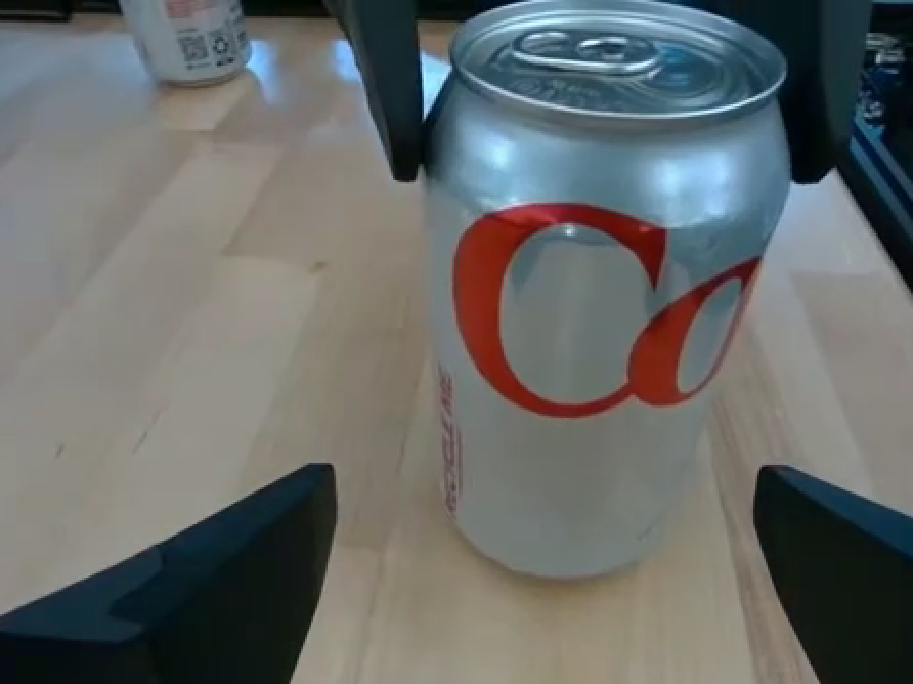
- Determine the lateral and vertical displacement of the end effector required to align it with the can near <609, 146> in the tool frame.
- Right by 8 mm; up by 54 mm
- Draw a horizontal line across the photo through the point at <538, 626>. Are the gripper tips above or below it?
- Above
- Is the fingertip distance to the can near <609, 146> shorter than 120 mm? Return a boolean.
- True
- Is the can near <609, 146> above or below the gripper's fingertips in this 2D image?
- Above
